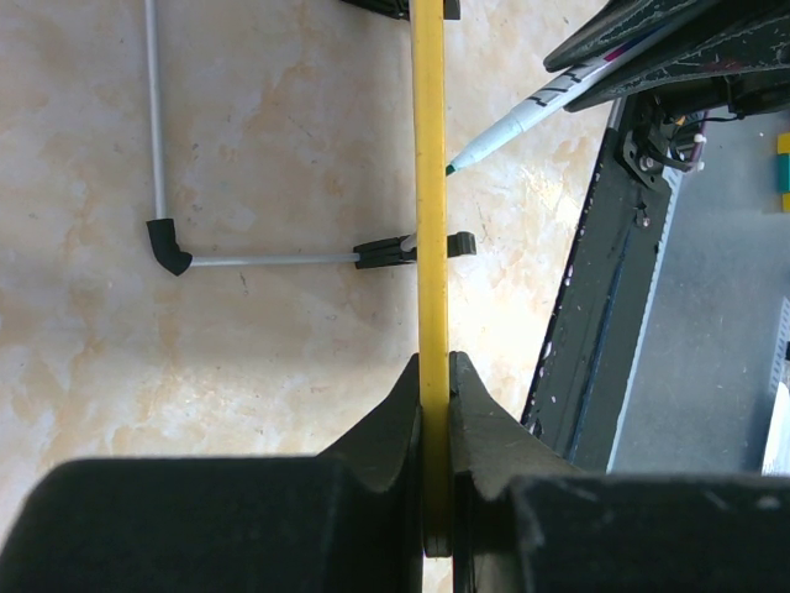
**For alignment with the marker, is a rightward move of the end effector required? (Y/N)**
Y

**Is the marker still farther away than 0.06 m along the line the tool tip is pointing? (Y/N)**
Y

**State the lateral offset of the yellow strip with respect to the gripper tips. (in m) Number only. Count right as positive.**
-0.002

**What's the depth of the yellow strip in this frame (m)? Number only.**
0.104

